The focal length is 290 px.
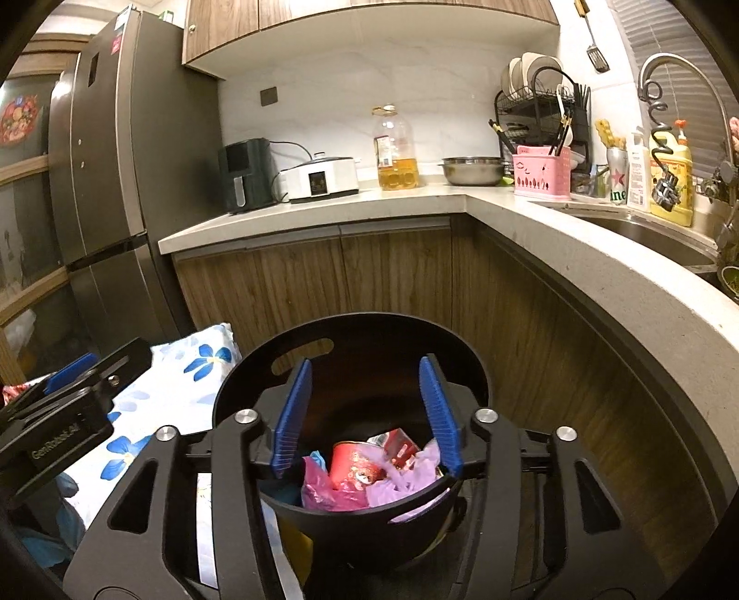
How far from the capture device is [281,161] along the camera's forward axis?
45.01 inches

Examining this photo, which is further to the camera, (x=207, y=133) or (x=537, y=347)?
(x=207, y=133)

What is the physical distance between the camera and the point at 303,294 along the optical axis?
81.4 centimetres

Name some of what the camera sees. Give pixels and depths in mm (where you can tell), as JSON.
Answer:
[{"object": "L-shaped counter", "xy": [531, 217], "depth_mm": 316}, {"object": "black round trash bin", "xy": [351, 333], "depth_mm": 317}, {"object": "oil bottle", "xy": [395, 148], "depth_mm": 919}, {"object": "red can", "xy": [354, 466], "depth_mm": 302}, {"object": "grey fridge", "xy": [106, 162]}]

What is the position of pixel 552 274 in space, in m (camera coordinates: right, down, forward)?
(0.246, -0.025, 0.313)

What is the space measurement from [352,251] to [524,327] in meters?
0.480

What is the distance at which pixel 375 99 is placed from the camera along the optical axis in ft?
3.340

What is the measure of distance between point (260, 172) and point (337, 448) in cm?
103.8

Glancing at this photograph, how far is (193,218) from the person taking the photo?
950 millimetres

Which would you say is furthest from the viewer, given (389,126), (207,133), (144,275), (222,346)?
(207,133)

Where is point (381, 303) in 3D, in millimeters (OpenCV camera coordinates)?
(45, 28, 808)

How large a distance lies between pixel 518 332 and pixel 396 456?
300 mm

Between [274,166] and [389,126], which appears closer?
[389,126]

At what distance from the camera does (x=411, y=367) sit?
309 millimetres

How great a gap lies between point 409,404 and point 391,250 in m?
0.484

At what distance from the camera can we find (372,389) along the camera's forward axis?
0.341 m

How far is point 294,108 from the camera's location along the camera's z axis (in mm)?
1048

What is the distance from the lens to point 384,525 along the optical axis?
0.413ft
